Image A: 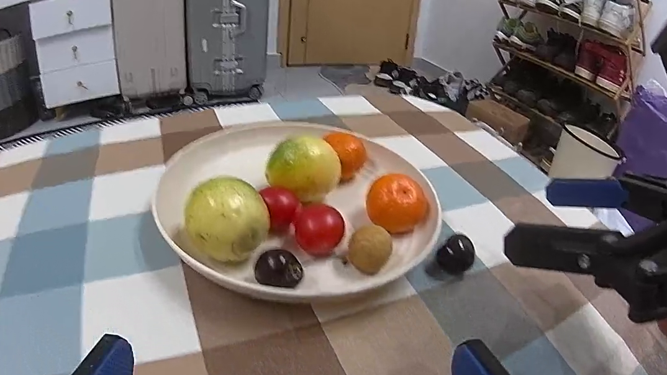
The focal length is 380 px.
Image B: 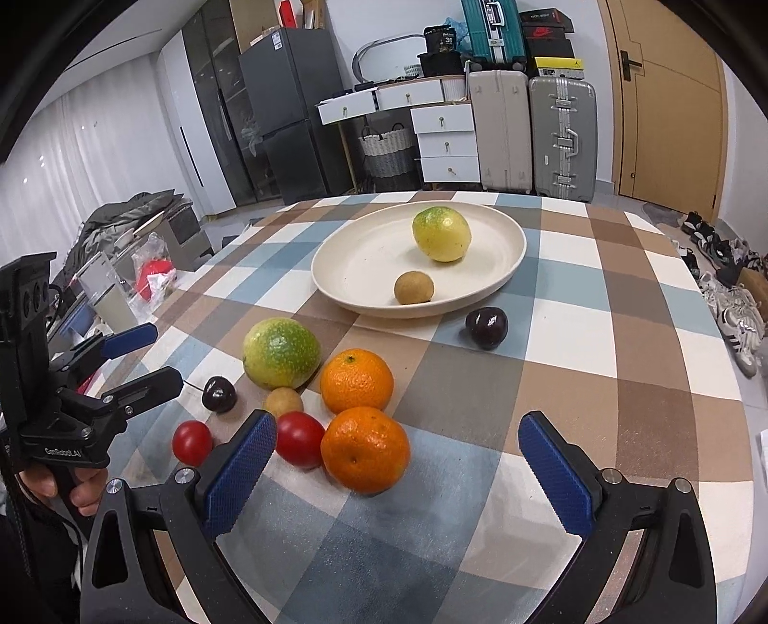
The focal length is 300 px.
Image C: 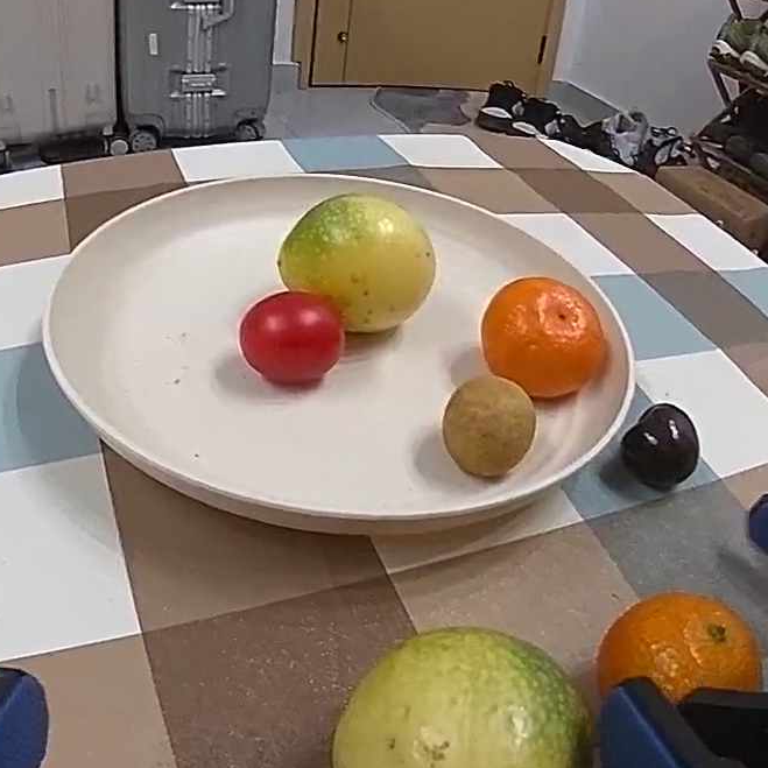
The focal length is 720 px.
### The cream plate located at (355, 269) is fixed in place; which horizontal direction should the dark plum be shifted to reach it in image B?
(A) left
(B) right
A

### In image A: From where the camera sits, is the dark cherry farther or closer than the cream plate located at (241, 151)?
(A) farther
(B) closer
B

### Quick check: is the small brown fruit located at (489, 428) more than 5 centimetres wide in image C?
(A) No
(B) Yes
A

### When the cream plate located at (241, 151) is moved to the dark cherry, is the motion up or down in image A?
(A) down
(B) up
A

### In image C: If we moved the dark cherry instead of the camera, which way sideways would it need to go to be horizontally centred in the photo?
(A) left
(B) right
A

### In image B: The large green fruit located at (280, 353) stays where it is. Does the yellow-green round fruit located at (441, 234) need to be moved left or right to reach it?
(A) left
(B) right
A

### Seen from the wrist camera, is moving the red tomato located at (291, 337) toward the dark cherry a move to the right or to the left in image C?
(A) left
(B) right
B

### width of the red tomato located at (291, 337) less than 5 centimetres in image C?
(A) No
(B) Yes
B

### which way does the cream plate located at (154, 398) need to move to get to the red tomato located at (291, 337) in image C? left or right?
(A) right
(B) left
A

